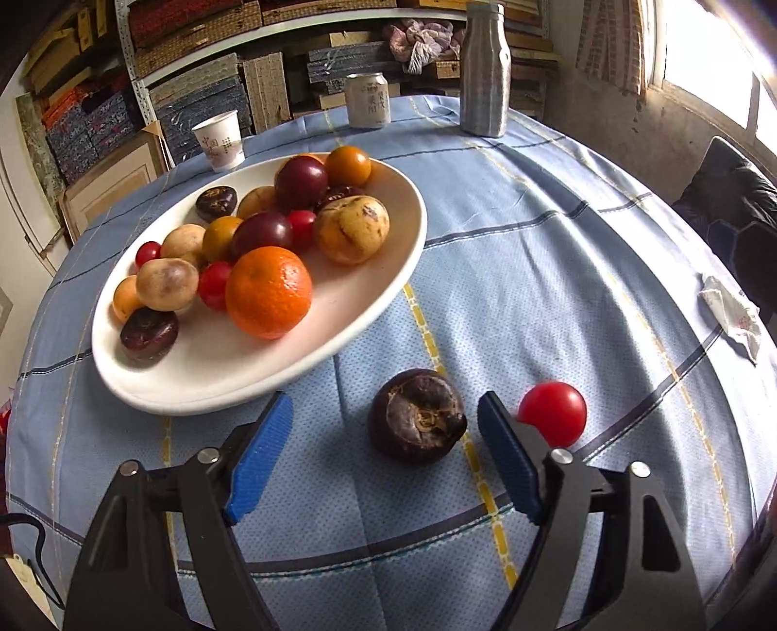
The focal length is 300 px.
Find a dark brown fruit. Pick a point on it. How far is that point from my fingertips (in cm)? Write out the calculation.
Where the fingertips would meet: pixel (383, 398), depth: about 13.1 cm
Dark brown fruit: pixel (416, 419), depth: about 11.0 cm
Ahead = object depth - fingertip depth = 11.0 - 13.1 = -2.1 cm
Right of the fingertips: about 1.3 cm
Down from the fingertips: about 0.3 cm
Total distance = sqrt(ahead^2 + right^2 + down^2) = sqrt((-2.1)^2 + 1.3^2 + 0.3^2) = 2.5 cm
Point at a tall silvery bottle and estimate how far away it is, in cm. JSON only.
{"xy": [481, 79], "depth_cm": 28.5}
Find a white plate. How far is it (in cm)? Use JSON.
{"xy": [214, 367], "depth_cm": 14.3}
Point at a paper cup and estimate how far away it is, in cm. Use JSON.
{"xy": [219, 139], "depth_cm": 31.3}
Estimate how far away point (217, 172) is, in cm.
35.6
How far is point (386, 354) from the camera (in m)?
0.151
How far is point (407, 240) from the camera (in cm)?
15.9
